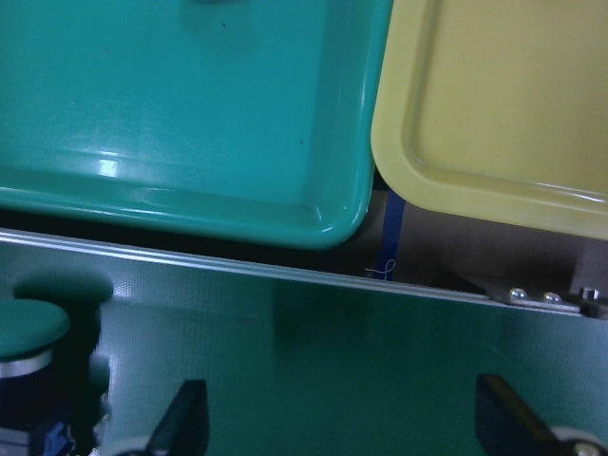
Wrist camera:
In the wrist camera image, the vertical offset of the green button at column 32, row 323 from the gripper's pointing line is 22 millimeters up.
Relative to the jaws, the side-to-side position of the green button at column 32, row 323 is 112 millimeters left.
